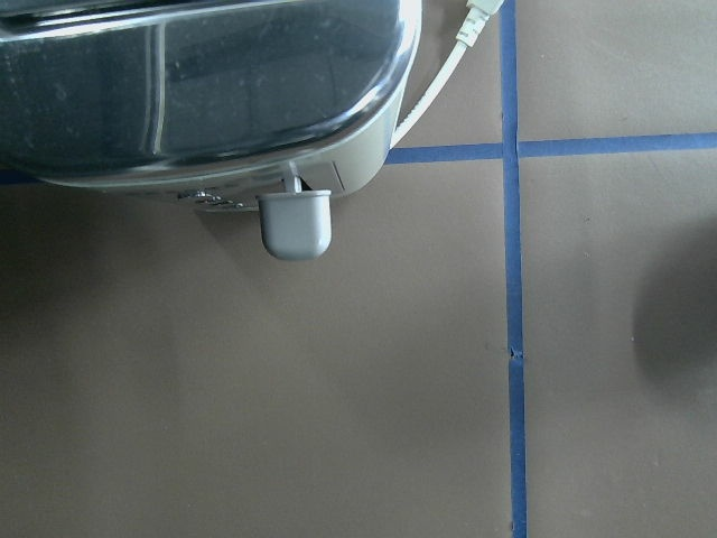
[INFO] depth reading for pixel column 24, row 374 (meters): 0.352
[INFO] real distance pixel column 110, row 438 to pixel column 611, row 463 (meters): 0.338
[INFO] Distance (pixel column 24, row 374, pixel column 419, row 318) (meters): 0.270
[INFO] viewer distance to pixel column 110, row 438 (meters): 0.354
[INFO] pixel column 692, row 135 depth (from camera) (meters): 0.331
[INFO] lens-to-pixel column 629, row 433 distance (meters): 0.346
